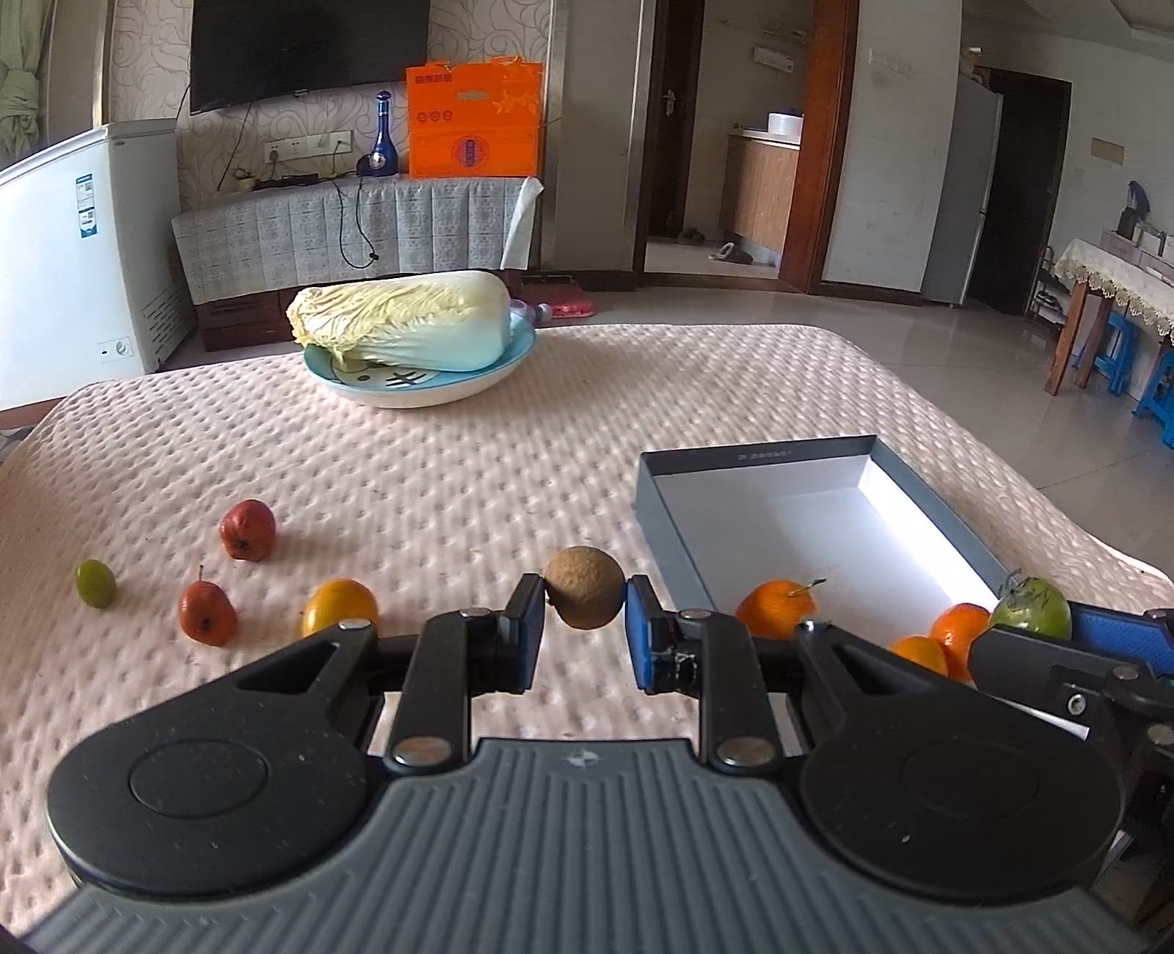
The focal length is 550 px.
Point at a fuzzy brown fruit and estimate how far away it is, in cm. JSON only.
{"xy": [585, 581], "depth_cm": 14.2}
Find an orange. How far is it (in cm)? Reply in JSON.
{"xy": [923, 647], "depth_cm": 20.2}
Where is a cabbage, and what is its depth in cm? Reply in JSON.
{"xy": [450, 319], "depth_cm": 41.0}
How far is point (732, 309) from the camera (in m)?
2.234
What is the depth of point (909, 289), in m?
2.685
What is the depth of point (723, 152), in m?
3.130
